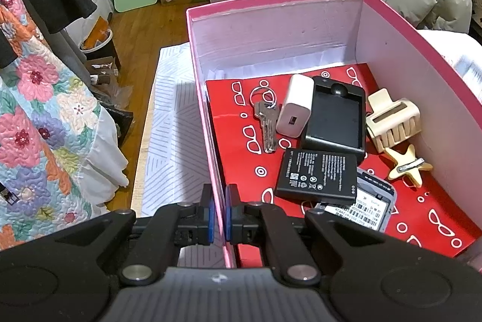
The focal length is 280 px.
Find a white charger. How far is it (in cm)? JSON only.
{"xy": [295, 110], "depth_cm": 22.4}
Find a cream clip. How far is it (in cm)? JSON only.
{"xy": [393, 121], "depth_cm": 21.4}
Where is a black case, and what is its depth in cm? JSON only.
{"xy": [336, 121], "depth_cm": 24.0}
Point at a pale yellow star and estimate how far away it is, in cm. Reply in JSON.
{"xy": [404, 165], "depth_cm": 20.4}
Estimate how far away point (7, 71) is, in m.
0.671
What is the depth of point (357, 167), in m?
0.213
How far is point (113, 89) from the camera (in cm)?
141.3
